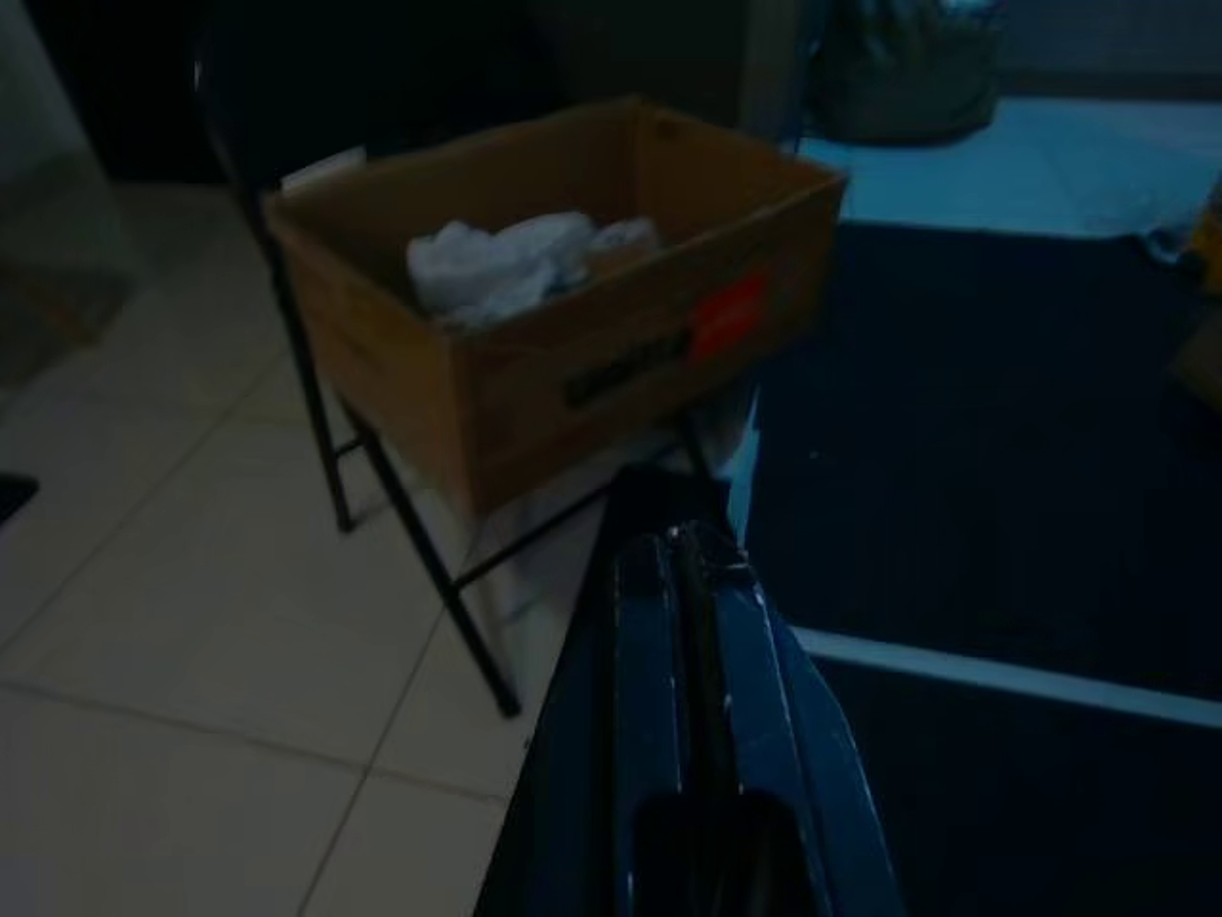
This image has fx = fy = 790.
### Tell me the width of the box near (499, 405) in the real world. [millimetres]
507

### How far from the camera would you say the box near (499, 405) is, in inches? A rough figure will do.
22

